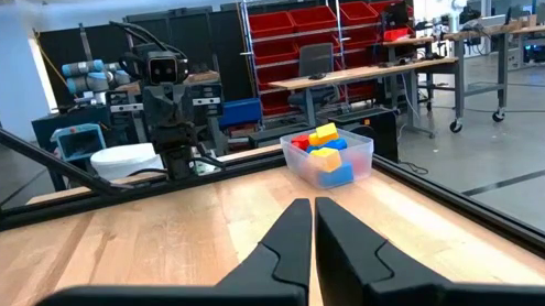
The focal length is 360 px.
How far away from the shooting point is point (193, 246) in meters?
0.511

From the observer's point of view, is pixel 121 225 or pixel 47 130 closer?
pixel 121 225

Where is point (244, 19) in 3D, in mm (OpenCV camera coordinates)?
(-314, -1525, 4056)

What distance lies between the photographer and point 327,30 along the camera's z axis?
4.175m

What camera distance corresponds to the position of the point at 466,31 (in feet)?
10.946

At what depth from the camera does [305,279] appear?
63 mm

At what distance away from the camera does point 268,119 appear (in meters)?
4.148

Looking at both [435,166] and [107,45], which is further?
[107,45]

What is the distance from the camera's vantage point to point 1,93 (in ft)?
14.959

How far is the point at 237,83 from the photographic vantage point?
4419mm

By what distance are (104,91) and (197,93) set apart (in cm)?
239.6

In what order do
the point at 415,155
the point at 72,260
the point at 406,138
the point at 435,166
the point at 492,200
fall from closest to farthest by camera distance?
the point at 72,260 → the point at 492,200 → the point at 435,166 → the point at 415,155 → the point at 406,138

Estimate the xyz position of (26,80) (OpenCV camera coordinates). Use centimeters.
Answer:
(-317.2, -93.3, 459.9)

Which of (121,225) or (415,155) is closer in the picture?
(121,225)

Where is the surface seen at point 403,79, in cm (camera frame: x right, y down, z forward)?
(142.3, -79.7, 385.4)

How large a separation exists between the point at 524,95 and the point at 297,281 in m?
5.599

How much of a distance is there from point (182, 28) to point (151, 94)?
4.033 metres

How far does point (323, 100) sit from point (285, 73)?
2.342 ft

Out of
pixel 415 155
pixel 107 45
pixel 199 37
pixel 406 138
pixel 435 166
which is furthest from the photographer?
pixel 199 37

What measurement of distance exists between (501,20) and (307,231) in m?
4.142

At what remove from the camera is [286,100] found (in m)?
4.198

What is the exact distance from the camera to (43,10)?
179.06 inches

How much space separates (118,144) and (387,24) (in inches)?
130.36
